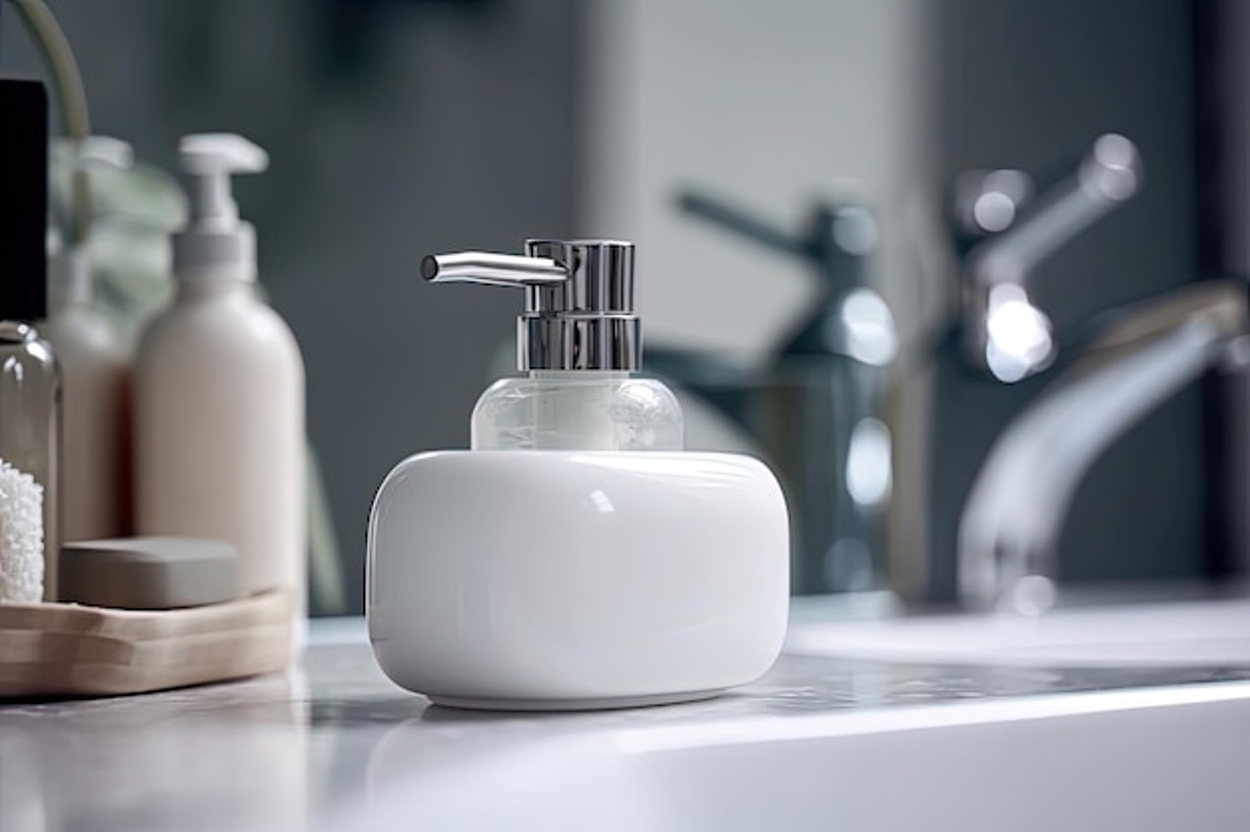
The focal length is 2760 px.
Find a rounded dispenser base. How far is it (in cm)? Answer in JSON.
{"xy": [578, 575], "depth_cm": 70.2}
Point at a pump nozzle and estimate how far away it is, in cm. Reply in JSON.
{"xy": [562, 300], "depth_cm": 74.3}
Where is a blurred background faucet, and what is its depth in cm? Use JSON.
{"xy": [813, 394], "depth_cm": 120.3}
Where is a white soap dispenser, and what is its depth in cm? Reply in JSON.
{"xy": [222, 390], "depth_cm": 89.3}
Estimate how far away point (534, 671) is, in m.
0.702
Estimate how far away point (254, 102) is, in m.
1.118
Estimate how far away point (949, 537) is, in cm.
134.1
